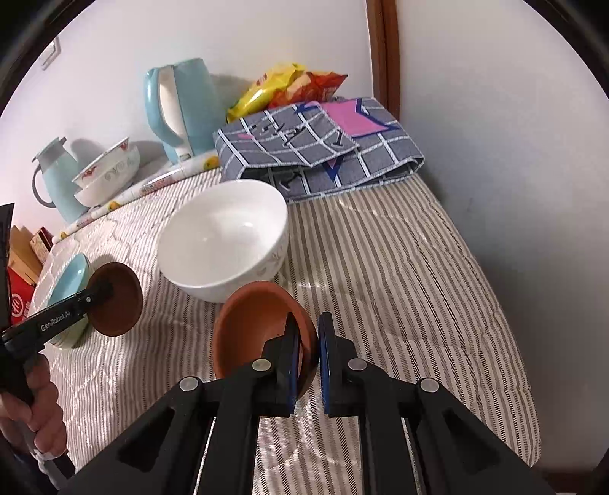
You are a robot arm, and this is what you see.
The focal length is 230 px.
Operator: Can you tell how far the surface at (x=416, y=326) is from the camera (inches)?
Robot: ~6.7 inches
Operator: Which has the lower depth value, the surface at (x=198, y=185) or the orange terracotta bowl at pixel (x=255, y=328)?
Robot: The orange terracotta bowl at pixel (x=255, y=328)
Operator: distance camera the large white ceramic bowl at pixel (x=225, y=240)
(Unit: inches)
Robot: ~8.8 inches
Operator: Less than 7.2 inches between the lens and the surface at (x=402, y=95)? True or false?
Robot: False
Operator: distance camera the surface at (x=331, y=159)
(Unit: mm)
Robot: ~285 millimeters
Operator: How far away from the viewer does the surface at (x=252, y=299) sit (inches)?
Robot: ~4.9 inches
